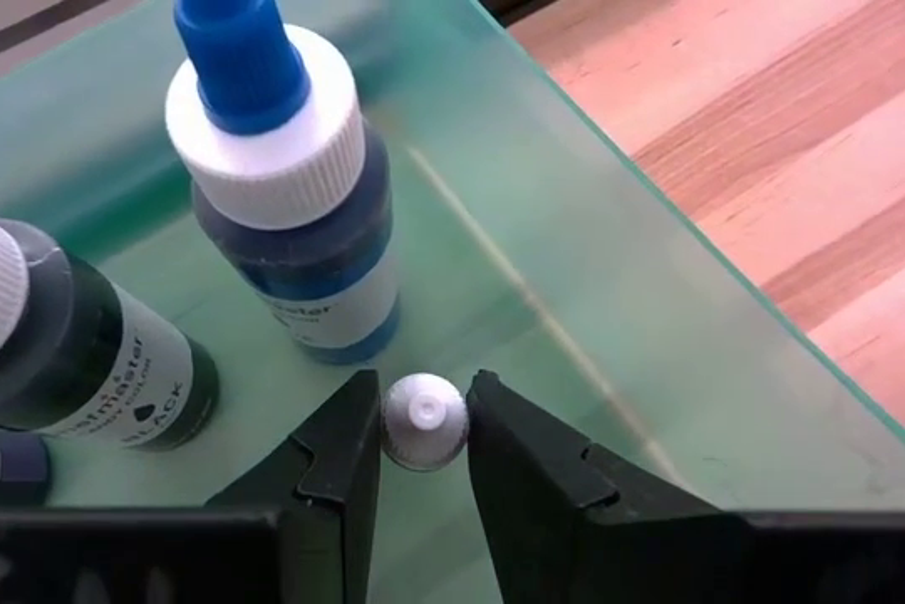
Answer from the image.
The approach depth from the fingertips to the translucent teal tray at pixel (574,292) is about 5.9 cm.
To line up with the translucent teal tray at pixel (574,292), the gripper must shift right.
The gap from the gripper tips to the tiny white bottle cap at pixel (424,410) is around 0.9 cm.
